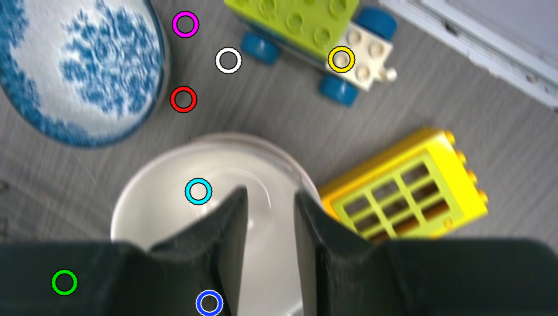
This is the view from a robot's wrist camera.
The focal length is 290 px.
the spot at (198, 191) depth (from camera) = 19.0 centimetres
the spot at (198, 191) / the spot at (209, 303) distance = 13.2 centimetres
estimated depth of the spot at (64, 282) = 3.1 centimetres
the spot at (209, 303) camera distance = 6.4 centimetres
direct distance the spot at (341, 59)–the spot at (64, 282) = 18.3 centimetres
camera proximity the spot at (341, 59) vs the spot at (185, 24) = The spot at (341, 59)
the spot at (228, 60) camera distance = 21.9 centimetres
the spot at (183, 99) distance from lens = 23.0 centimetres
